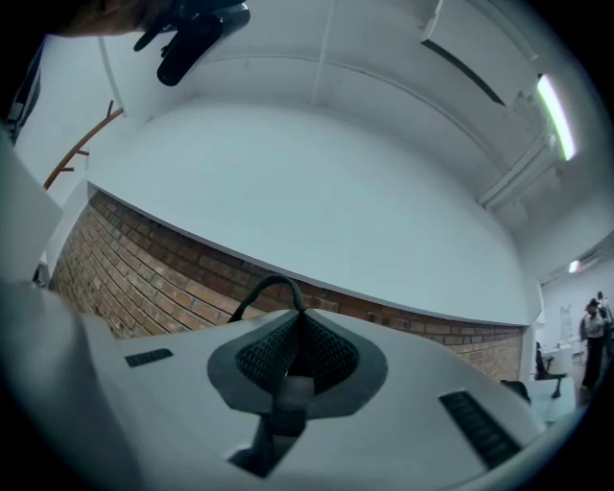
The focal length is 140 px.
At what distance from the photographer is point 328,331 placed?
0.082m

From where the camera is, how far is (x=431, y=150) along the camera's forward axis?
1.151 meters

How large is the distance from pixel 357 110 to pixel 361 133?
1.510 feet

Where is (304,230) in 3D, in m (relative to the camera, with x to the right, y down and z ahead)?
(-0.005, -0.032, 0.510)

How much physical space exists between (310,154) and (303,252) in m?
0.571

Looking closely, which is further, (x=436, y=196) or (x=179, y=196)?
(x=436, y=196)

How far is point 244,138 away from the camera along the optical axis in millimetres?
740

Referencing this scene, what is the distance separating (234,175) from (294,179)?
27.0 centimetres

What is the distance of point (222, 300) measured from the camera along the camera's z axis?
0.480 metres

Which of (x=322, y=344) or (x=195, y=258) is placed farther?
(x=195, y=258)

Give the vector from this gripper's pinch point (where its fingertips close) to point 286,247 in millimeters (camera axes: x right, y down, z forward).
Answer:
(-57, -26, 363)

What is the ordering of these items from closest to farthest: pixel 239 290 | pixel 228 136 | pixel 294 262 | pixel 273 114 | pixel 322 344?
pixel 322 344
pixel 294 262
pixel 239 290
pixel 228 136
pixel 273 114

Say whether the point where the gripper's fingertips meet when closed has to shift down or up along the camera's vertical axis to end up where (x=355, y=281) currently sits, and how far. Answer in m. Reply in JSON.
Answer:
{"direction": "down", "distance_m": 0.083}

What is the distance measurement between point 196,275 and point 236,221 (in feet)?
0.948

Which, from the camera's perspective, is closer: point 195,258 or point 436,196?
point 195,258

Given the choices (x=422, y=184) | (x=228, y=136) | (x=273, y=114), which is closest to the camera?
(x=228, y=136)

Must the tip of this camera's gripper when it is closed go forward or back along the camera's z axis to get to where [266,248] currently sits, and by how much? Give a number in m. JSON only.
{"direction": "forward", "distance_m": 0.350}

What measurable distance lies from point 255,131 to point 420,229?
3.673 ft

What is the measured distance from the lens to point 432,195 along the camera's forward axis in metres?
0.804

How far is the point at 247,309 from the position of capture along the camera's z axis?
48.6 cm

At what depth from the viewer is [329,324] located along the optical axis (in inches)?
3.38

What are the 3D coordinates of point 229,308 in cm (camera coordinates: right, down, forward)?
(-28.1, 25.3, 47.4)

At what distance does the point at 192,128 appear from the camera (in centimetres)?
77.2

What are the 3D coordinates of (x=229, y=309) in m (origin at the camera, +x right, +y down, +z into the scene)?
(-0.280, 0.257, 0.472)

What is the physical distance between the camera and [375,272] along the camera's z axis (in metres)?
0.477

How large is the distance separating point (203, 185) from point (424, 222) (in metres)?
1.090

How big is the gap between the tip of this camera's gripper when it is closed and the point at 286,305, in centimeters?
45.4
